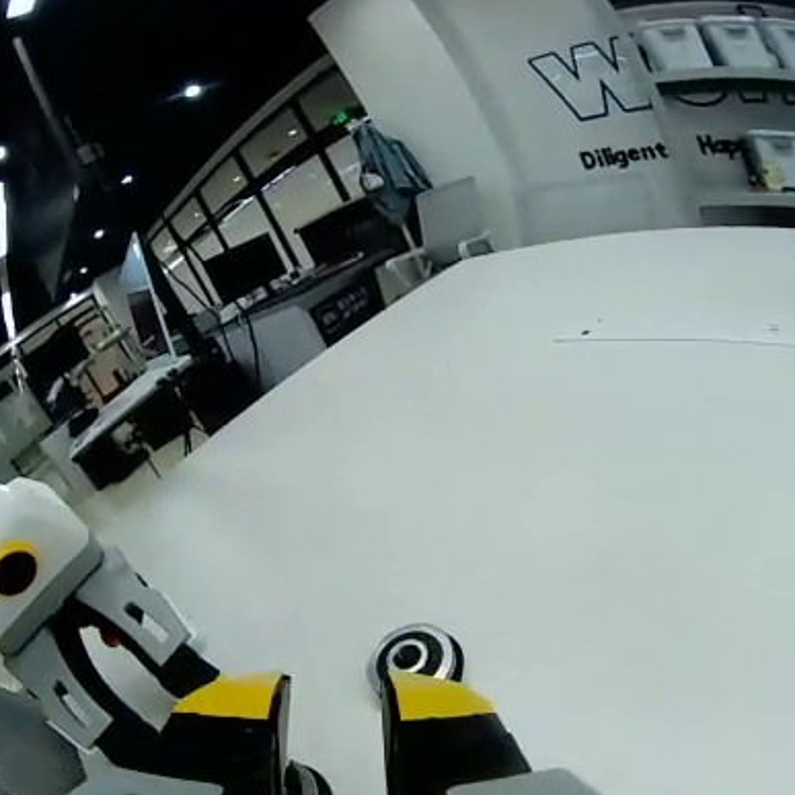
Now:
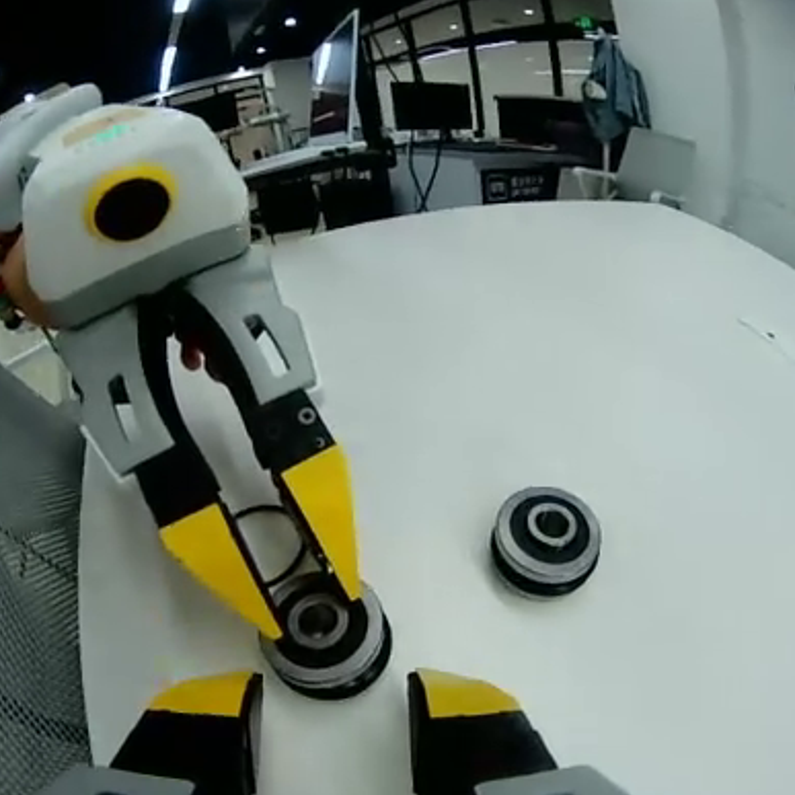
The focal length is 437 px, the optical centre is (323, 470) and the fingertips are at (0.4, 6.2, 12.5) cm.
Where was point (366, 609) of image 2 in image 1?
[298, 773]
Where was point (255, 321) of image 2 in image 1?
[131, 607]
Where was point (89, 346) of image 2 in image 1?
[28, 663]
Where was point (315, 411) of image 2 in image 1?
[198, 656]
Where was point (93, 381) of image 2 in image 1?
[41, 687]
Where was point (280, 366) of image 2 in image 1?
[162, 633]
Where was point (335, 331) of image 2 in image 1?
[217, 562]
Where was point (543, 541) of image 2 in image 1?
[401, 672]
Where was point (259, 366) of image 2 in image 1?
[148, 639]
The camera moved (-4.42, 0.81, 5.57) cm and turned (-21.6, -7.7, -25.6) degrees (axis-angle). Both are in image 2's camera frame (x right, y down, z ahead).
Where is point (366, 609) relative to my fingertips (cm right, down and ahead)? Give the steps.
Same point in image 1: (298, 773)
Lens distortion: too large to triangulate
Estimated depth: about 13.3 cm
Right of the camera: about 1.4 cm
Down from the camera: about 4.4 cm
From the fingertips = (right, down, depth) - fingertips = (1.4, 4.4, 13.3) - (0.4, 6.2, 12.5) = (1.0, -1.8, 0.8) cm
Would closing now pinch that exact spot? maybe
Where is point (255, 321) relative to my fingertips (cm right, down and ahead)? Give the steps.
Same point in image 1: (131, 607)
Lens distortion: too large to triangulate
Estimated depth: about 14.4 cm
Right of the camera: about -2.3 cm
Down from the camera: about -5.2 cm
From the fingertips = (right, down, depth) - fingertips = (-2.3, -5.2, 14.4) - (0.4, 6.2, 12.5) = (-2.7, -11.4, 1.9) cm
Would closing now pinch that exact spot? no
